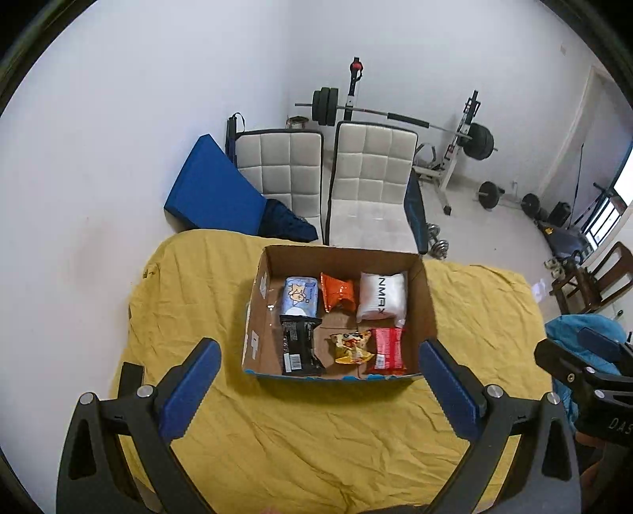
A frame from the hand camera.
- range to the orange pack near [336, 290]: 486 millimeters
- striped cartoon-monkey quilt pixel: No striped cartoon-monkey quilt in view
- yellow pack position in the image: [351, 347]
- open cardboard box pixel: [427, 301]
